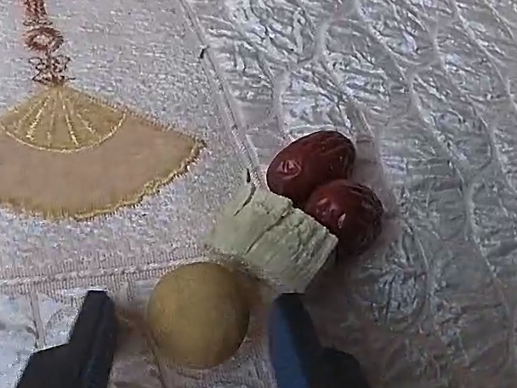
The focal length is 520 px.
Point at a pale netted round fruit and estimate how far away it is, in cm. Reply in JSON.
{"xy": [198, 310], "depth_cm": 11.4}
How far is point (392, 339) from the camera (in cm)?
13.9
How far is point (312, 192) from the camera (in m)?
0.136
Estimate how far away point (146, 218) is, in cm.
14.2
